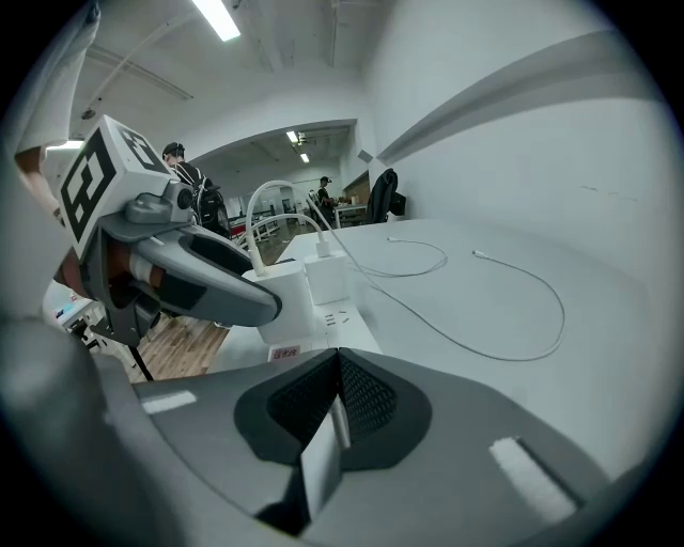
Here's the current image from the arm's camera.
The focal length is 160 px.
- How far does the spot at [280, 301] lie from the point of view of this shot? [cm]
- 11.6 cm
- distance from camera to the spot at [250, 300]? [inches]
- 3.7 in
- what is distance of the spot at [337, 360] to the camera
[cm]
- 10.0 cm
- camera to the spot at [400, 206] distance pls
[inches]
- 70.9 in
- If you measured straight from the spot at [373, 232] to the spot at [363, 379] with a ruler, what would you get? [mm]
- 649 mm
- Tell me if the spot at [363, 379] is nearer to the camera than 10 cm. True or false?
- True
